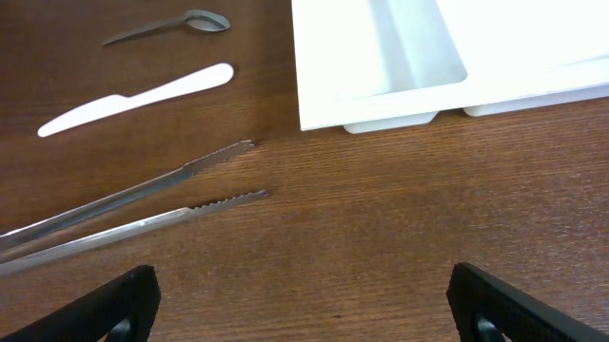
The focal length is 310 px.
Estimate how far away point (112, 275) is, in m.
0.19
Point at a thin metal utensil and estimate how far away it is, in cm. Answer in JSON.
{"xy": [183, 214], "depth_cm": 20.3}
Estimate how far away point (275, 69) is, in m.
0.25
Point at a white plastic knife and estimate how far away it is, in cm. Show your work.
Position in the image: (210, 77)
Edges: (42, 126), (233, 70)
Apparent size = sqrt((233 - 42)^2 + (126 - 70)^2) = 199 px
Actual size ≈ 17.4 cm
Distance = focal length * actual size / apparent size = 310 * 17.4 / 199 = 27.1 cm
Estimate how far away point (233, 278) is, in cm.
17.9
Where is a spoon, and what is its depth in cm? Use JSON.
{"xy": [207, 22], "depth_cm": 28.8}
